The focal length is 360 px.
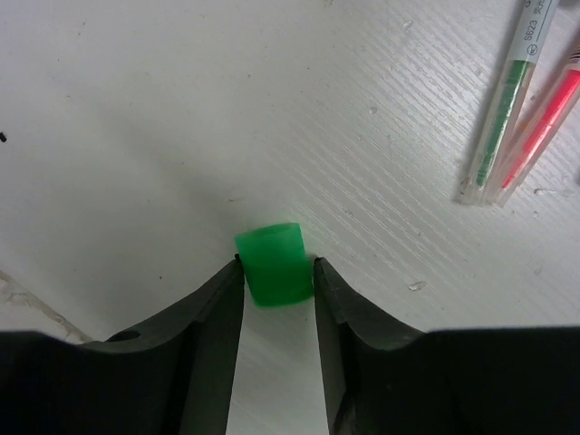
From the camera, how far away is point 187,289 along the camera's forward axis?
157mm

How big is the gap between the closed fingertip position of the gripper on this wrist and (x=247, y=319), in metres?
0.030

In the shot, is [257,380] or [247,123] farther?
[257,380]

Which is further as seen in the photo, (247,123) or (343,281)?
(247,123)

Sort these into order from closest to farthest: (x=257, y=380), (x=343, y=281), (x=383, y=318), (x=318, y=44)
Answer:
1. (x=383, y=318)
2. (x=343, y=281)
3. (x=318, y=44)
4. (x=257, y=380)

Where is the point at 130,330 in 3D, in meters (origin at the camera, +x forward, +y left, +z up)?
(0.079, 0.036, -0.024)

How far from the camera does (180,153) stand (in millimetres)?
146

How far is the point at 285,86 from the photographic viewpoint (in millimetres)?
138

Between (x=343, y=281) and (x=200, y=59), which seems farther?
(x=200, y=59)

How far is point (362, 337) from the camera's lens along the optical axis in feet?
0.226

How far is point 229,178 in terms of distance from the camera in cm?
14.6

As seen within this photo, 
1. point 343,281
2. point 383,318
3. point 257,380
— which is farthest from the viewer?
point 257,380

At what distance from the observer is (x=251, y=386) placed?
165 mm

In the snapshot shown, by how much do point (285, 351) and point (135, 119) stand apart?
0.117 meters

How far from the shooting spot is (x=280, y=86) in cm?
13.8

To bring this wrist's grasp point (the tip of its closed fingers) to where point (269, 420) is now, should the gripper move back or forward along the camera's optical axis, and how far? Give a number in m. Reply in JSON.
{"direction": "forward", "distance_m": 0.019}

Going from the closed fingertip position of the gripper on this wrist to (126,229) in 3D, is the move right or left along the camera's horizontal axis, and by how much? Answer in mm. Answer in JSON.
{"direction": "left", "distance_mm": 66}

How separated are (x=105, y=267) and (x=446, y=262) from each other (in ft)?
0.481

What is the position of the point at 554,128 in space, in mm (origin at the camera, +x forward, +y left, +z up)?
(131, -97, 34)

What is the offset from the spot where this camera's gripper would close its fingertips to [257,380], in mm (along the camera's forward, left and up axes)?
(15, 10, -54)

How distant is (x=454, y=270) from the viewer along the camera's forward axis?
0.486 feet

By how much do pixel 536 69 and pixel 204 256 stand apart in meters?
0.147

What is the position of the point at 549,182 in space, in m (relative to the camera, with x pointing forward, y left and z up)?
(0.139, -0.101, 0.015)

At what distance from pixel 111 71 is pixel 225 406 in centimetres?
13.1

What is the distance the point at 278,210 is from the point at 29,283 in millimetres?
120

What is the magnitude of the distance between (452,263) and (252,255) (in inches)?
3.24

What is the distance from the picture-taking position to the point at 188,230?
5.97 inches
